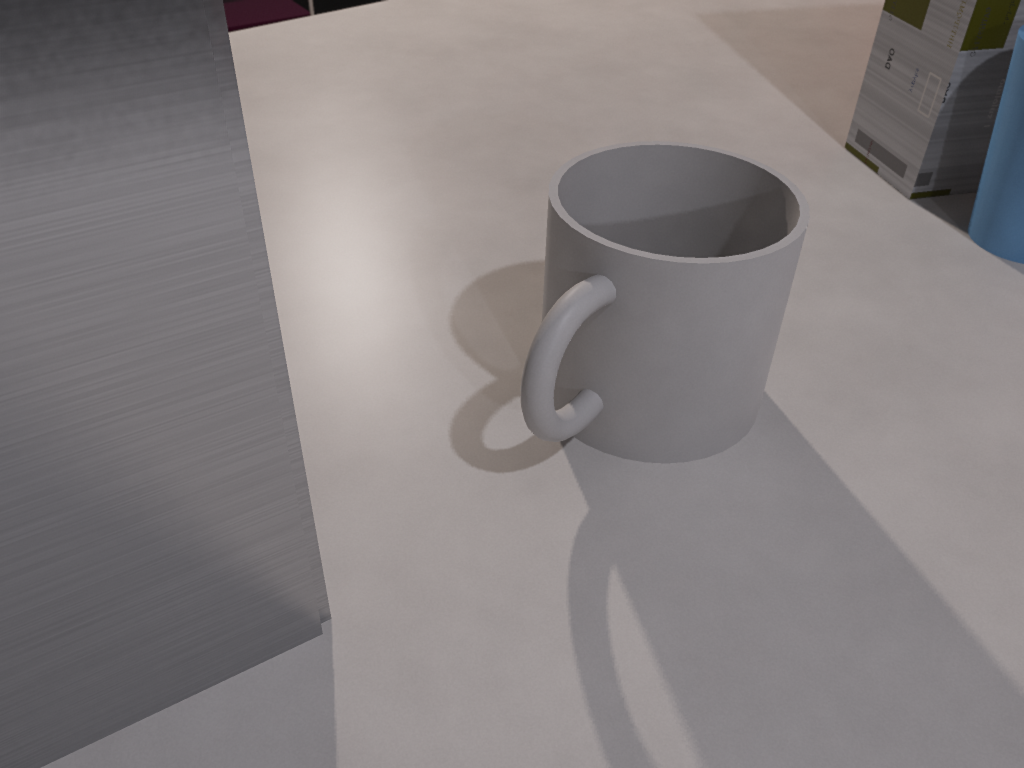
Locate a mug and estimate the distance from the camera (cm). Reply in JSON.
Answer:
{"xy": [657, 313], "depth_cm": 26.6}

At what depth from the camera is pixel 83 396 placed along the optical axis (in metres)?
0.168

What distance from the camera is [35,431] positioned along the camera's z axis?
0.546 feet

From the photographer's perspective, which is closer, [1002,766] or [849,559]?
[1002,766]

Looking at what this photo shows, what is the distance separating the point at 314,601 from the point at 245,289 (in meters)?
0.100

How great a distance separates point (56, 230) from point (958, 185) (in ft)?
1.467

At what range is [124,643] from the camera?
0.209 meters

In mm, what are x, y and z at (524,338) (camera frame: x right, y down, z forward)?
(5, -18, 359)

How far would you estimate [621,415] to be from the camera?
295 millimetres

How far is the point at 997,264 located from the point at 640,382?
0.232m

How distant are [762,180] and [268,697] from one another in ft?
0.741

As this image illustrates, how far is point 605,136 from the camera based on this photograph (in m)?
0.513

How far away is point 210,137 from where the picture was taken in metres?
0.154

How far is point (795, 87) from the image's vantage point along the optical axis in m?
0.580

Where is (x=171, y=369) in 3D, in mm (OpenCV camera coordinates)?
(-67, -3, 175)

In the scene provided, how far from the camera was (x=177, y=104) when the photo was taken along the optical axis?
148 mm

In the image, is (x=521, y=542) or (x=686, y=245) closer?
(x=521, y=542)

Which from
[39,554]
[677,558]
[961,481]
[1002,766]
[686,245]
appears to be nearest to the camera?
[39,554]
